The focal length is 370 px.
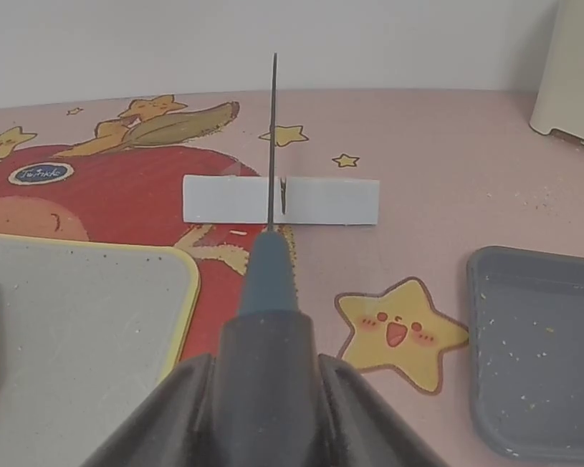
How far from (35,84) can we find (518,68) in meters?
0.560

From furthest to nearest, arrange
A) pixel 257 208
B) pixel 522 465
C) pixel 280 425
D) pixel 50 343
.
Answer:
pixel 257 208 > pixel 50 343 > pixel 522 465 > pixel 280 425

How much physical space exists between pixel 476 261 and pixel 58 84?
449 mm

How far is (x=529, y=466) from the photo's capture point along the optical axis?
0.370ft

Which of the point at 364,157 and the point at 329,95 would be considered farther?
the point at 329,95

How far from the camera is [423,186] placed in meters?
0.241

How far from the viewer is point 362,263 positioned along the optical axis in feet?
0.630

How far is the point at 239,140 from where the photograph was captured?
11.63 inches

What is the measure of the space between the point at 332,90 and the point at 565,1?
0.234 metres

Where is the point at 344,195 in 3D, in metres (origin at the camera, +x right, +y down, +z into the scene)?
(0.029, -0.021, 0.205)

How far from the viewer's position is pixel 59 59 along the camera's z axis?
13.46 inches

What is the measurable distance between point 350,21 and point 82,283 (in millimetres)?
322

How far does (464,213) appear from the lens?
219 millimetres

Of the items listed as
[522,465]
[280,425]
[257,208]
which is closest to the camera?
[280,425]

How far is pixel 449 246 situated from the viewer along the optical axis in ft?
0.653

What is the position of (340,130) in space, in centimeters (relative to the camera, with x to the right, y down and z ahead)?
(4.2, -8.5, 30.4)

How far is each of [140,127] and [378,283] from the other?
0.861 feet

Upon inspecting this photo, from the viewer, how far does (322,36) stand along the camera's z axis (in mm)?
335

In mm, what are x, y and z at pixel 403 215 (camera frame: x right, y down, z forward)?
(67, -9, 219)

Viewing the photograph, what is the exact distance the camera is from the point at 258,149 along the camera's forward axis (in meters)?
0.285

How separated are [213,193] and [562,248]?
0.204 m

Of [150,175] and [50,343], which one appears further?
[150,175]
